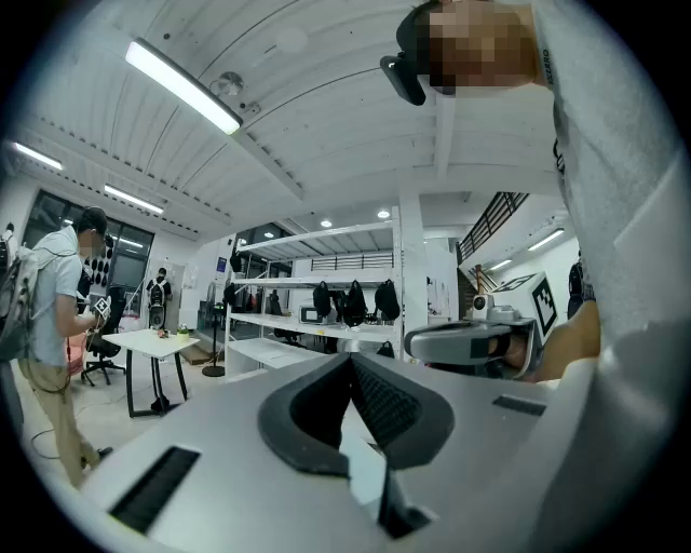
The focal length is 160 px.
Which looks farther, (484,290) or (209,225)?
(484,290)

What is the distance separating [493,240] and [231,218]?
6571 millimetres

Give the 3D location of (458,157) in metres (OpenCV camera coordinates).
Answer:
(1.256, -1.324, 1.361)

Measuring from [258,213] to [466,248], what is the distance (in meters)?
6.65

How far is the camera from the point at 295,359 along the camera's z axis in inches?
59.76

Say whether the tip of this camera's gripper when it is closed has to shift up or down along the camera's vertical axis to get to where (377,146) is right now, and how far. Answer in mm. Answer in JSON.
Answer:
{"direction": "up", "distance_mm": 1435}

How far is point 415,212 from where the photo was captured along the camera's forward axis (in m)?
1.58

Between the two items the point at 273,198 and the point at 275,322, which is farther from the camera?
the point at 273,198

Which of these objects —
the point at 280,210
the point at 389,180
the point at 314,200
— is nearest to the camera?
the point at 389,180

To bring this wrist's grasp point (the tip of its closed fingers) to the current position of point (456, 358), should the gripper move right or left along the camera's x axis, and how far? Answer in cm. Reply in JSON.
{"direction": "right", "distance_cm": 8.2}

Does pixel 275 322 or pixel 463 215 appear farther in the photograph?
pixel 463 215

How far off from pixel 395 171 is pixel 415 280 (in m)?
1.41

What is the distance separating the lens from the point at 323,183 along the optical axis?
81.83 inches

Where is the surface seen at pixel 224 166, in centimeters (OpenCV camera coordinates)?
(-162.1, -144.4, 161.5)

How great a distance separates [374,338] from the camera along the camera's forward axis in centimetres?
106.7

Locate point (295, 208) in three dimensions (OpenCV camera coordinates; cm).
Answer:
(-79.7, -104.3, 238.6)

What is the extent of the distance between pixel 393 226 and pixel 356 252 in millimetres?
756

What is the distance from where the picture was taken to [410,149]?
4.718ft

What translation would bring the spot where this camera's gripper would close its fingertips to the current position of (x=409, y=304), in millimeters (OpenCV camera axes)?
(570, 209, 1294)

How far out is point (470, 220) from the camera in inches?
181.29

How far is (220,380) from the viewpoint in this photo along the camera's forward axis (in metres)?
1.70

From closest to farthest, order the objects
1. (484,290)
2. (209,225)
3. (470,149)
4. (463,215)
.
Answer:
(470,149), (209,225), (484,290), (463,215)

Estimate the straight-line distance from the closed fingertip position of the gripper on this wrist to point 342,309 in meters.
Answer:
1.04

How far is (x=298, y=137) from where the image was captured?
136.6cm

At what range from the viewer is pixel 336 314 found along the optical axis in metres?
1.61

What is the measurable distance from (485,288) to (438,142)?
4.66 meters

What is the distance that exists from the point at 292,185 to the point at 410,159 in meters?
1.55
